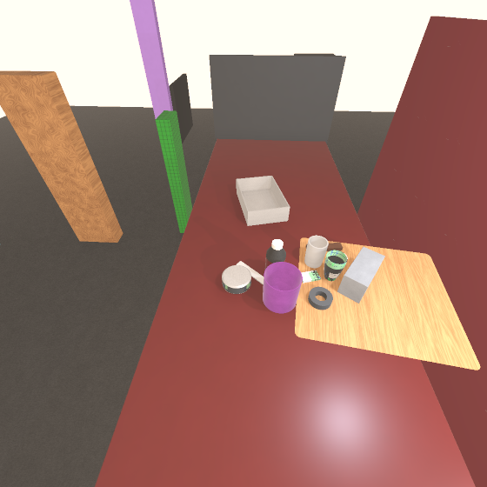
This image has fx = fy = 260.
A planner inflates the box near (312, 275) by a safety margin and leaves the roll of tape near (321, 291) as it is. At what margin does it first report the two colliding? 3 centimetres.
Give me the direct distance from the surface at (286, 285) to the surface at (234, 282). 15 centimetres.
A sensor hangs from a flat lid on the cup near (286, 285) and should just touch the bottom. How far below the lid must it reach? 10 centimetres.
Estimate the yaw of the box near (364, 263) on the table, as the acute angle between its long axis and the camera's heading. 39°.
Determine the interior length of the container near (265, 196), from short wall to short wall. 23 centimetres.
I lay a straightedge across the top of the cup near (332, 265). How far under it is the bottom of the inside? 8 centimetres.
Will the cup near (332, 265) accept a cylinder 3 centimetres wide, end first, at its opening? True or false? True.
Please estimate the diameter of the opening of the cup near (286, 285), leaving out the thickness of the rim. 9 centimetres.
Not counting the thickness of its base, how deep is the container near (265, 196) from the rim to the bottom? 6 centimetres.
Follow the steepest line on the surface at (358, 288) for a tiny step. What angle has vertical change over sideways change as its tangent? 89°.
